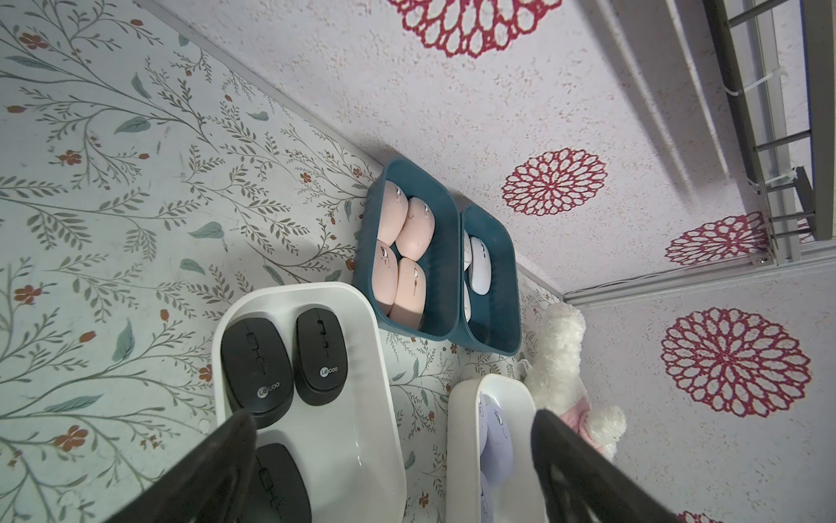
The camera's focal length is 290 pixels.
For alignment with the white tray at <341, 440>, is a rightward move of the end effector required? Write 1 for yes and 0 for no.
0
For alignment with the lilac mouse at <497, 454>, is a rightward move of the end effector required? Write 1 for yes and 0 for no.
1
For alignment with the black mouse at <254, 353>, is a rightward move of the end effector required? Write 1 for yes and 0 for no.
0
Along the direction of approach, how far does the lilac mouse at <497, 454> lie ahead of the tips? Give it in centimetres. Number only.
20.8
How far must the jaws travel forward to reach the level of the white tray at <341, 440>? Give it in centimetres. Number only.
14.7
Gripper vs the white tray at <341, 440> in the camera picture: move up or move down to point straight at it?
down
